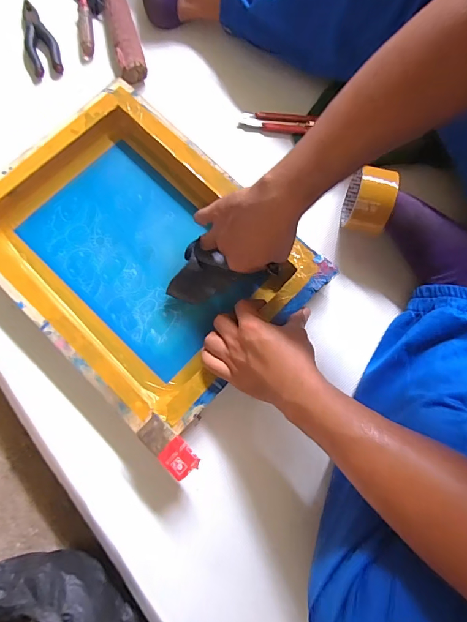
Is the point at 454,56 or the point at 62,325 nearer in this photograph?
the point at 454,56

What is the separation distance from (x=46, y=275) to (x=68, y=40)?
379 mm

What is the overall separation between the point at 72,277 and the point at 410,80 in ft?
1.426

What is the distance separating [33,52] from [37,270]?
34.2 centimetres

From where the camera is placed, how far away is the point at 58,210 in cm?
52.0

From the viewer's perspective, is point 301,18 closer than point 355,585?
No

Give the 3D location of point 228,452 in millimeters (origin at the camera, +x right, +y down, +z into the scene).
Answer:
(-6, 178, 480)

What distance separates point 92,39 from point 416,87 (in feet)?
1.676

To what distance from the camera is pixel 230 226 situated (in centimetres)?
42.3

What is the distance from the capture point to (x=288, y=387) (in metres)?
0.389

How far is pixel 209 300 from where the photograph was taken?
0.510 metres

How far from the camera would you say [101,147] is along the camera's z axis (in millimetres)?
535

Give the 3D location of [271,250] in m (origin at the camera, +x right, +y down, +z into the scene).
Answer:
(0.042, -0.068, 0.425)

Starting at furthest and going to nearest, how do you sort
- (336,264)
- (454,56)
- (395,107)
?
1. (336,264)
2. (395,107)
3. (454,56)

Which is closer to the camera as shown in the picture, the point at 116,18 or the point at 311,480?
the point at 311,480

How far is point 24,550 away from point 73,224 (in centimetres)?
43.6

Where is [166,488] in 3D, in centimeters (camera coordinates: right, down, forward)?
(-8.2, 21.6, 46.3)

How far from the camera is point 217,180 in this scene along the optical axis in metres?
0.510

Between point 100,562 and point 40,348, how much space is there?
0.274 metres

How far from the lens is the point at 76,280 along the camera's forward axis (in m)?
0.505

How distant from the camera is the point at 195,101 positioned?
57.9 cm

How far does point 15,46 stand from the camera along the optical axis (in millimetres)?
580

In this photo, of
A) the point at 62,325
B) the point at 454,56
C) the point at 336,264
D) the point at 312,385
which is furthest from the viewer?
the point at 336,264
